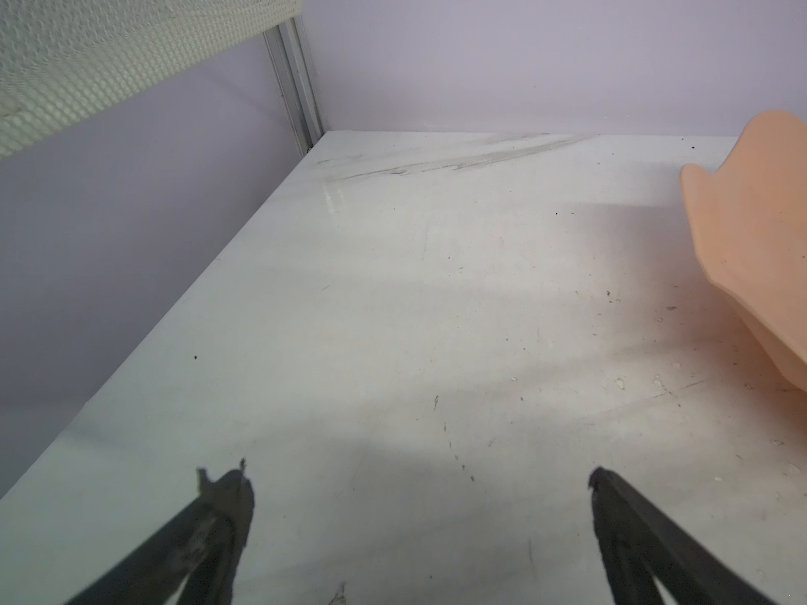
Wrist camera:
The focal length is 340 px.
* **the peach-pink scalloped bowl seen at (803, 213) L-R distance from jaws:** right by 239 mm
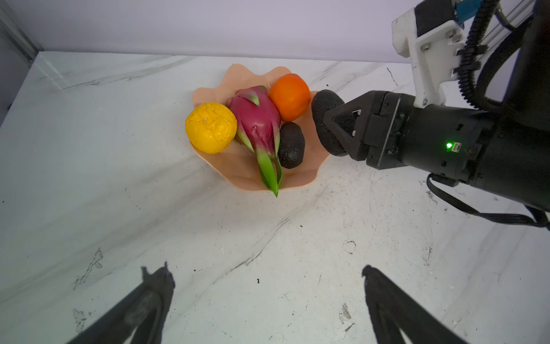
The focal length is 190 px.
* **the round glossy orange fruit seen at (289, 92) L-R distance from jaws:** right by 36 mm
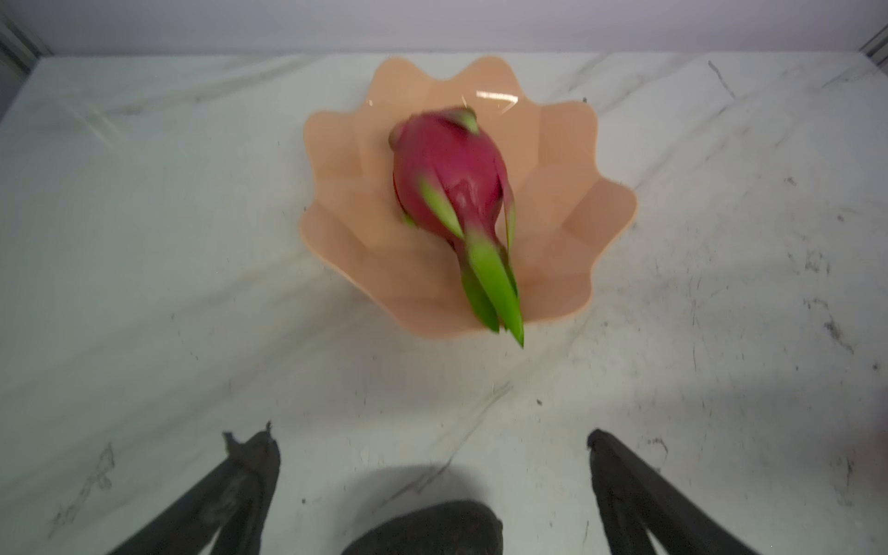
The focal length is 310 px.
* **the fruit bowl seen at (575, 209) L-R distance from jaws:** right by 118 mm
